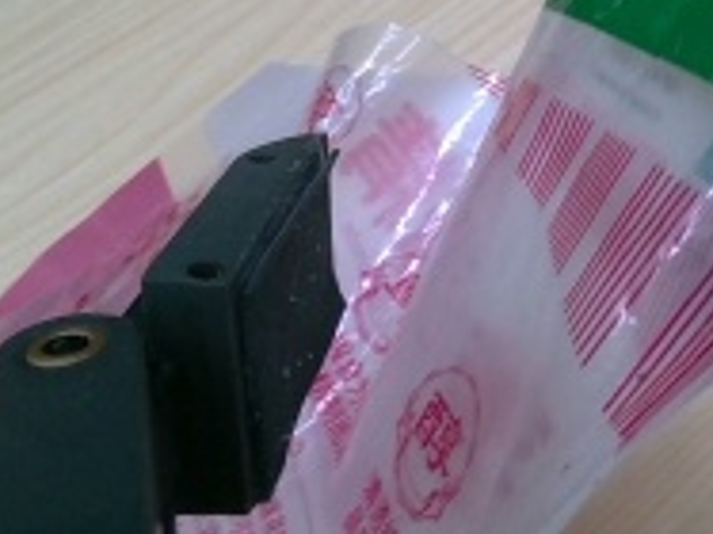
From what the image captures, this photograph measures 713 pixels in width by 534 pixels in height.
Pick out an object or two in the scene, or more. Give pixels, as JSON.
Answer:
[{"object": "plastic bag", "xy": [596, 272]}]

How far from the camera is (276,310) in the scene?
8.4 cm

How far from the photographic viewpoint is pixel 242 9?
0.30 m

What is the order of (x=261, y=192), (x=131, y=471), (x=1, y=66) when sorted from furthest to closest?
(x=1, y=66)
(x=261, y=192)
(x=131, y=471)

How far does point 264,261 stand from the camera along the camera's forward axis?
8.1cm

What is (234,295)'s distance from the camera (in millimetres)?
77

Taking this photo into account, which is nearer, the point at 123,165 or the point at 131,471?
the point at 131,471

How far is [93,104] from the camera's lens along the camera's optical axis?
0.30 metres

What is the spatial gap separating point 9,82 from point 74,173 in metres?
0.07

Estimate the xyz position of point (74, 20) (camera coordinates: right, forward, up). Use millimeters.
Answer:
(-107, 334, 96)

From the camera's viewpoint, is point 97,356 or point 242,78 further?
point 242,78

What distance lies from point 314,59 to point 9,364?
21.8cm

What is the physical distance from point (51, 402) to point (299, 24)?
0.24m

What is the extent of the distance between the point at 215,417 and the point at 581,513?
11.5 centimetres

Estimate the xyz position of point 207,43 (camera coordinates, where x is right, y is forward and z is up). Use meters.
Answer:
(-0.051, 0.299, 0.079)

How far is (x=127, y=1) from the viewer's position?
33.1cm

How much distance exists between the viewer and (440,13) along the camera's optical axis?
0.887 feet

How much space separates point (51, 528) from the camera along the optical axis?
0.06 m
